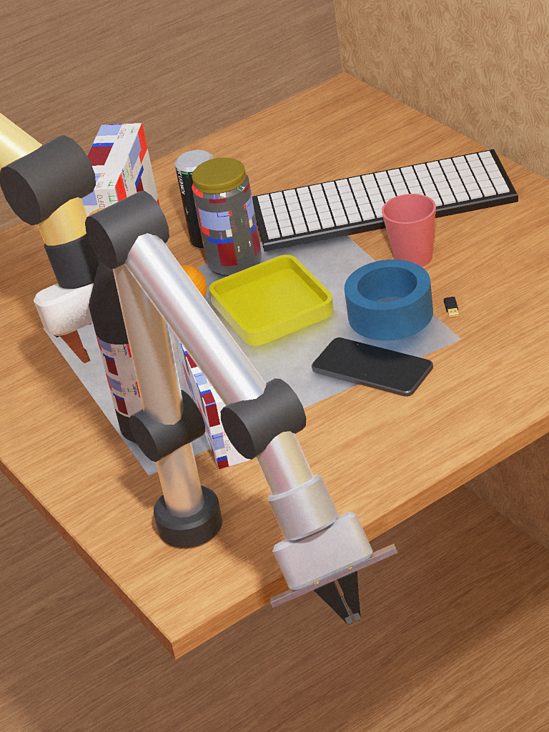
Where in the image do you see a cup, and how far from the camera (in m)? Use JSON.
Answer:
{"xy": [410, 227], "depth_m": 2.109}

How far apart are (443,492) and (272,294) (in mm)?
433

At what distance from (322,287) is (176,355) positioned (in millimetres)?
210

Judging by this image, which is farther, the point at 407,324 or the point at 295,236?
the point at 295,236

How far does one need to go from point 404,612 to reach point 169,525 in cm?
101.2

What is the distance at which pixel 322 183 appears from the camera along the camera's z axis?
7.654 ft

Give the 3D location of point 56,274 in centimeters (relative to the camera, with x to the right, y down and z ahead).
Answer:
(-25.7, -10.8, 191.5)

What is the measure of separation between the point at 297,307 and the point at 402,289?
0.138 m

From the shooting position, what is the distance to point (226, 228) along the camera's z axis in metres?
2.152

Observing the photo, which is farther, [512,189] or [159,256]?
[512,189]

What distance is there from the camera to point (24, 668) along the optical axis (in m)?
2.726

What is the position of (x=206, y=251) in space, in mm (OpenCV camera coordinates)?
(-91, -154, 2197)

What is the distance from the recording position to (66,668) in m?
2.715

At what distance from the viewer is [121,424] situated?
1.950 metres

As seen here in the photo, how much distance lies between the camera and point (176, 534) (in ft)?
5.851

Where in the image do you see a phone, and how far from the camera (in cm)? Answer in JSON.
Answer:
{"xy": [372, 366], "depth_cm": 199.4}

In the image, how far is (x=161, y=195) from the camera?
239.4cm

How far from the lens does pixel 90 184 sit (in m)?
1.886

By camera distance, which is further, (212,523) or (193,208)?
(193,208)
